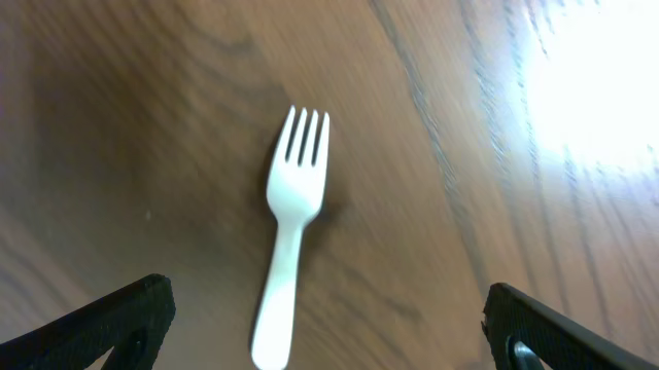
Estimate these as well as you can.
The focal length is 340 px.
**In the hand cam, gripper up or down to aim squarely at the fork?**
up

**What side-to-side motion aligns the claw with the fork, in cm?**
1.3 centimeters left

**In the direction the gripper is pointing, how far off is the fork, in cm?**
7.3 centimeters

